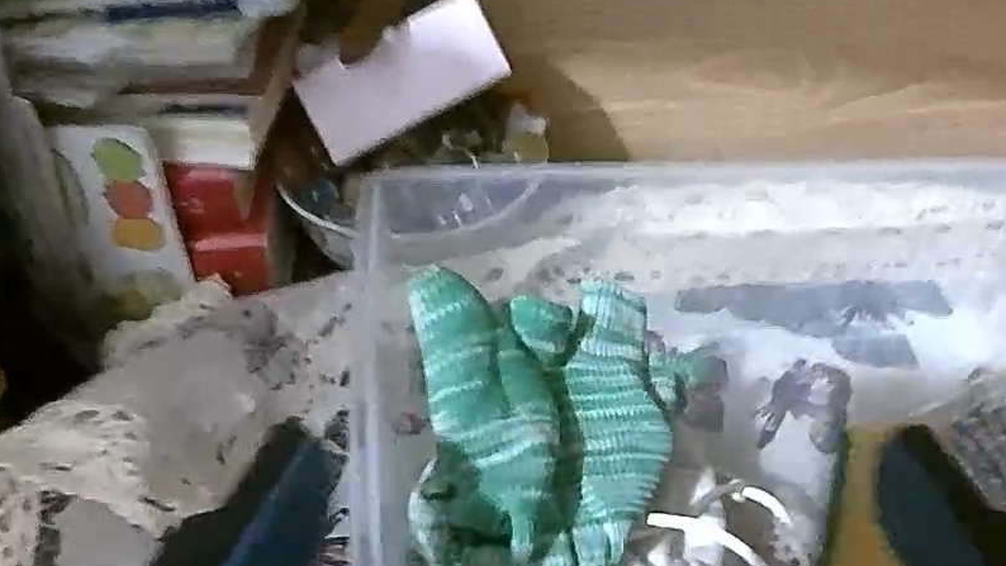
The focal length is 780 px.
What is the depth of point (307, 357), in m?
0.229
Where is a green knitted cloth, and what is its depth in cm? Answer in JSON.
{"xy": [550, 405], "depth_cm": 15.5}
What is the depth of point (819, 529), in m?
0.223
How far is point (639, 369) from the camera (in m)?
0.179
